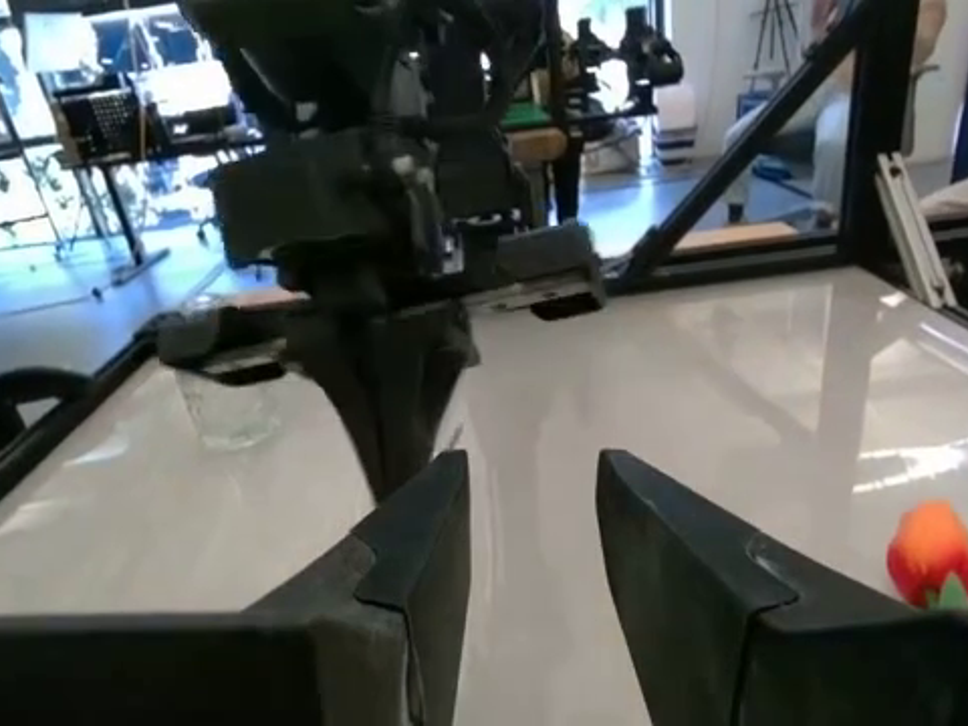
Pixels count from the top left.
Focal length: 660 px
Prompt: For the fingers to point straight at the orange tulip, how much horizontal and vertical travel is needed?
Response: right 0.176 meters, down 0.104 meters

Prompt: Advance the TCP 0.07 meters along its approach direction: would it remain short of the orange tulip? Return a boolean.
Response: true

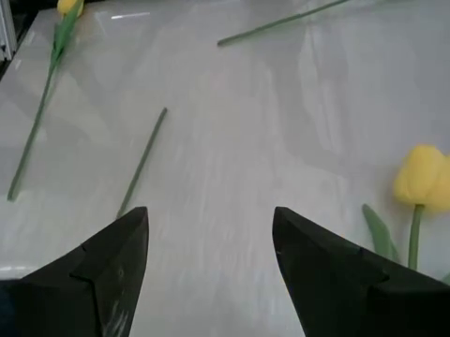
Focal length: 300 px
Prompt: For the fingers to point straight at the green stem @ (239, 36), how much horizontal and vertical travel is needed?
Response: right 0.053 meters, up 0.078 meters

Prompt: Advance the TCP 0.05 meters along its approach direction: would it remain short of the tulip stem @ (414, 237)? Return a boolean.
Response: true

